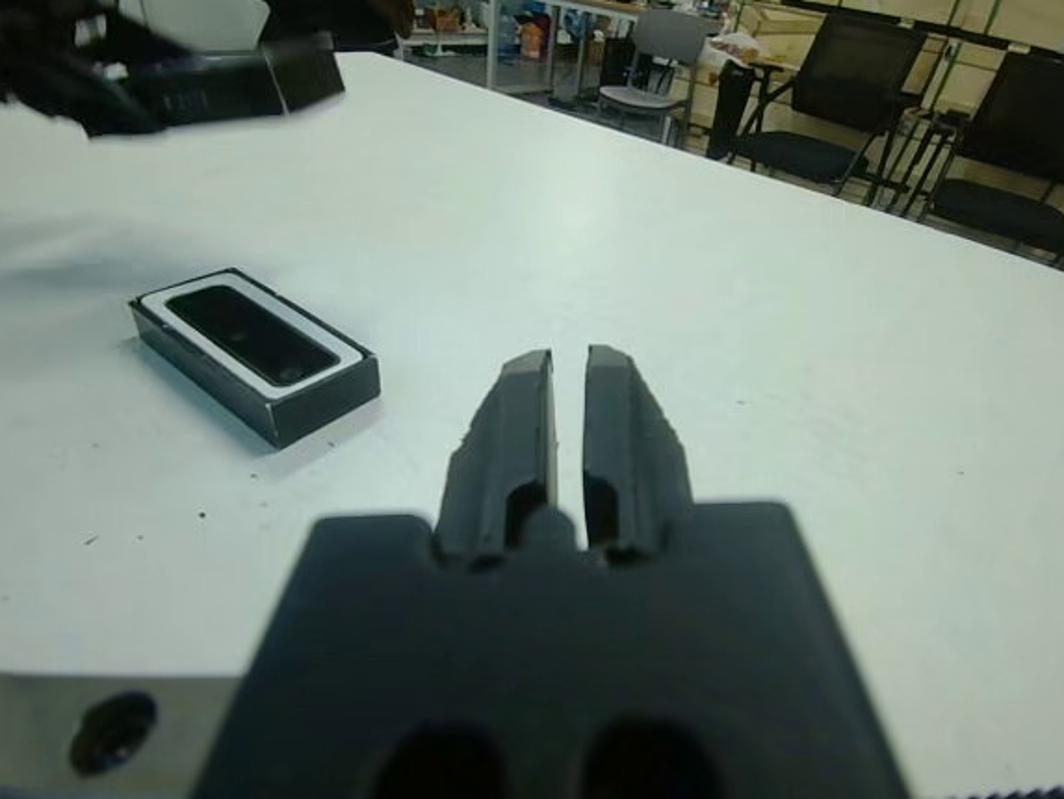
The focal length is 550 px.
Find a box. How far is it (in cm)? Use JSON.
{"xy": [260, 353], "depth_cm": 22.2}
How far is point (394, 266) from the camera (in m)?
0.338
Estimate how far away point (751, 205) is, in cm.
50.9
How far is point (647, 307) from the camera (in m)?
0.335
